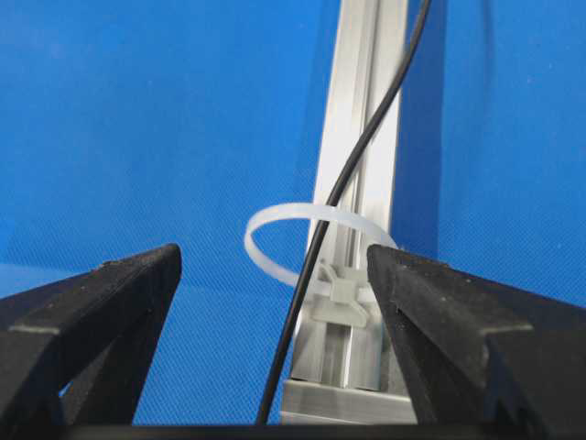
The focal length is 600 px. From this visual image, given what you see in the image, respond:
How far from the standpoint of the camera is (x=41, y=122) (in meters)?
0.27

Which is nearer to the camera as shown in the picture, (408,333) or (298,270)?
(408,333)

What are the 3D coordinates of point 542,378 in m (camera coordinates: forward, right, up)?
(0.073, 0.031, -0.018)

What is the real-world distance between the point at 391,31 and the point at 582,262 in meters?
0.12

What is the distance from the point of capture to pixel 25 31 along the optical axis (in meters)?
0.29

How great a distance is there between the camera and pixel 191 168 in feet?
0.84

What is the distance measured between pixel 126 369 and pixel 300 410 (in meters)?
0.08

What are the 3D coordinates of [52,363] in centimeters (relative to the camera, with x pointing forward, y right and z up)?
(8.0, -3.2, -1.8)

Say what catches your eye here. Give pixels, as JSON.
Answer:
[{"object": "wire", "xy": [352, 165]}]

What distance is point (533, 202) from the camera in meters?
0.25

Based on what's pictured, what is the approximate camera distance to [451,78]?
0.27m

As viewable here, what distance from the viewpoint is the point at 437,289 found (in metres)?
0.11

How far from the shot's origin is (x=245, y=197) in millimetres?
249

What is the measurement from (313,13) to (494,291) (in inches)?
8.88

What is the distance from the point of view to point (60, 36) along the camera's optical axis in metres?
0.29

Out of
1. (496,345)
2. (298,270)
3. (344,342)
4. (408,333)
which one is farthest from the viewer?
(298,270)

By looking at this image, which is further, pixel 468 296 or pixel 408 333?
pixel 408 333

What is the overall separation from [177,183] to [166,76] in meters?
0.06
